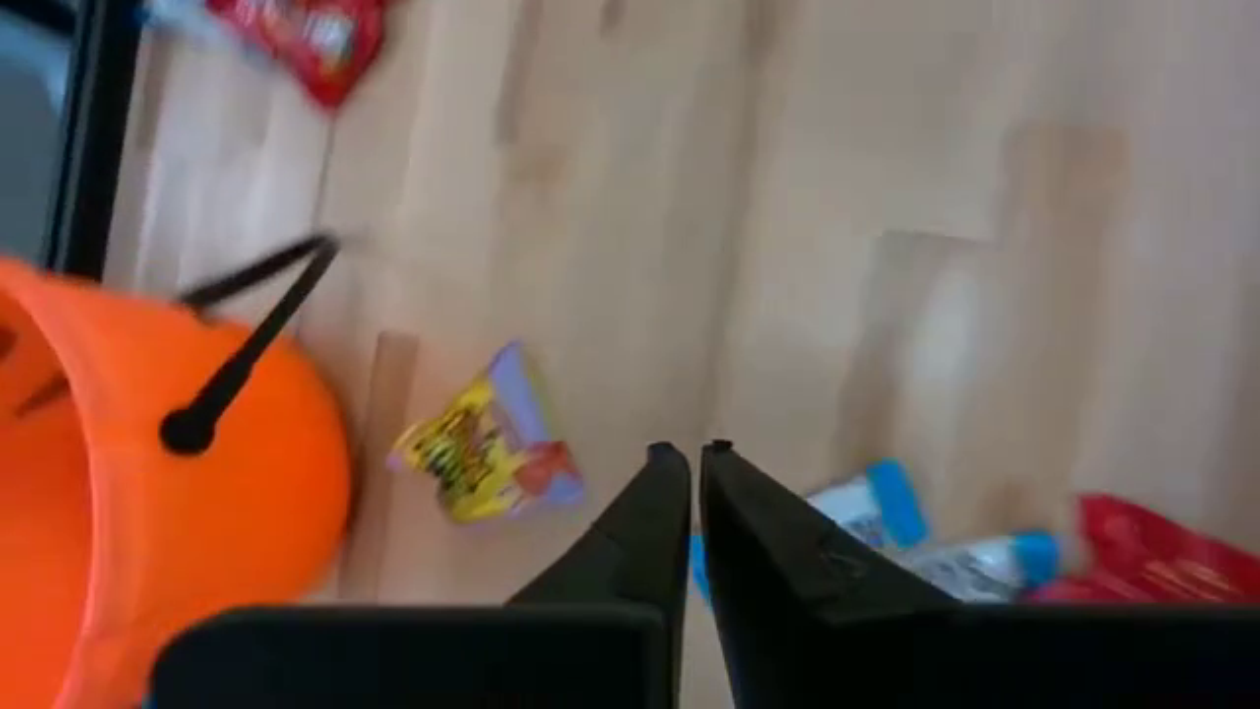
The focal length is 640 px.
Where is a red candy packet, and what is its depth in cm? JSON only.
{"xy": [1162, 564], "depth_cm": 22.4}
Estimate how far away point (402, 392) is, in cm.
30.9
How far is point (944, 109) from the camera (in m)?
0.25
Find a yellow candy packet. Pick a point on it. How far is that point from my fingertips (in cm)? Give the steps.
Where the fingertips would meet: pixel (694, 472), depth ~ 11.0 cm
Yellow candy packet: pixel (493, 451), depth ~ 27.7 cm
Ahead = object depth - fingertip depth = 27.7 - 11.0 = 16.7 cm
Right of the fingertips ~ -7.2 cm
Down from the fingertips ~ 2.1 cm
Total distance = sqrt(ahead**2 + right**2 + down**2) = sqrt(16.7**2 + (-7.2)**2 + 2.1**2) = 18.3 cm
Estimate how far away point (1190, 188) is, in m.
0.23
